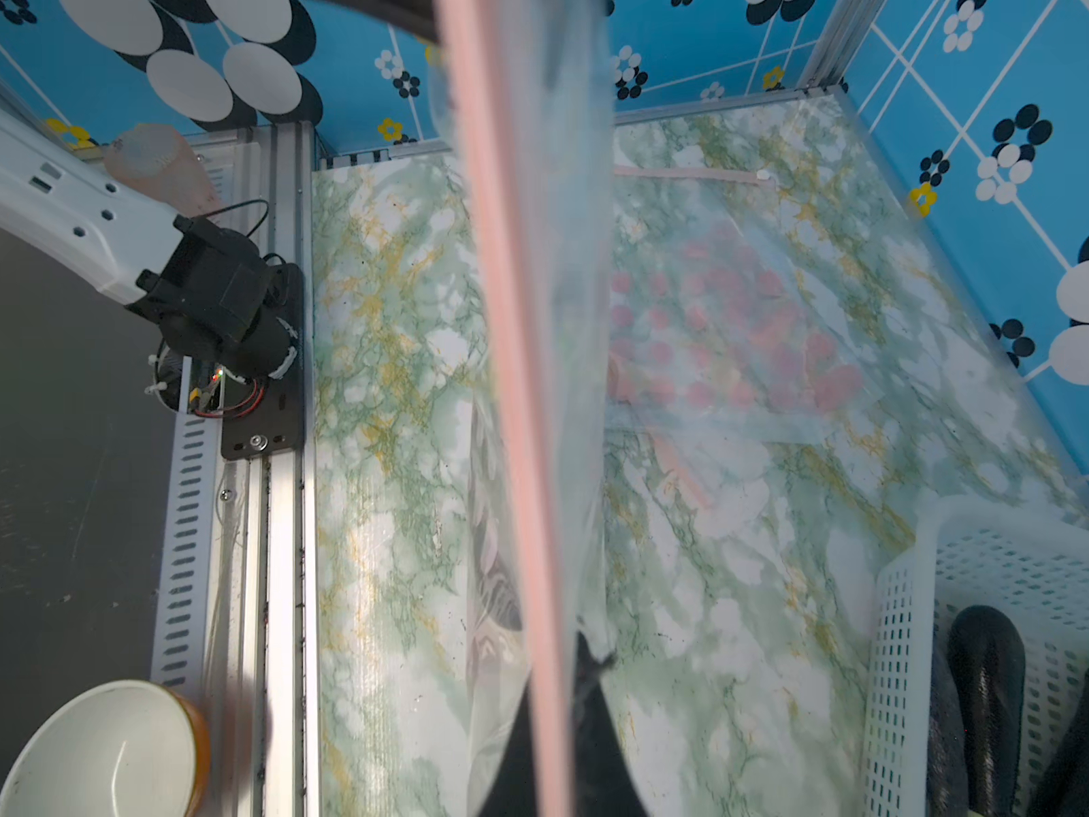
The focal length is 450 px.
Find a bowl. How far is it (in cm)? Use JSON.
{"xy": [119, 756], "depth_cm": 33.4}
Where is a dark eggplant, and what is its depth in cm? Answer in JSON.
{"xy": [985, 648], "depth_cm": 35.1}
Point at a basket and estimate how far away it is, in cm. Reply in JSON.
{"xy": [1085, 594], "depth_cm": 33.7}
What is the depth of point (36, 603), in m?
0.382
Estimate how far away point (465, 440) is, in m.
0.440
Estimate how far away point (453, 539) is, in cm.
40.5
